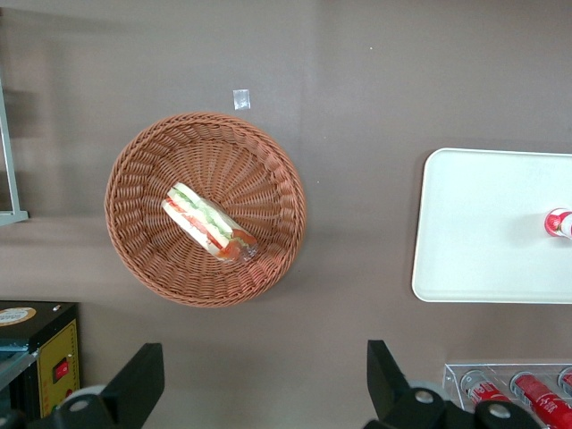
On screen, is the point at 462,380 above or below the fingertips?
Below
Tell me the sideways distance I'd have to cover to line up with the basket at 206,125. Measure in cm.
Left 10.4 centimeters
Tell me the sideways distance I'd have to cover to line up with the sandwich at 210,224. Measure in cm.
Left 9.2 centimeters
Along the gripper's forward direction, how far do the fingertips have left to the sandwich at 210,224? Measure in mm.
Roughly 308 millimeters
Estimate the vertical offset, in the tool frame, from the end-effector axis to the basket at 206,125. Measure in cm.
Up 13.0 centimeters
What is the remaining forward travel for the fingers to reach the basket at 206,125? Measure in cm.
Roughly 36.4 centimeters
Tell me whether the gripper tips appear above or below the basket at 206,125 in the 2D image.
Below
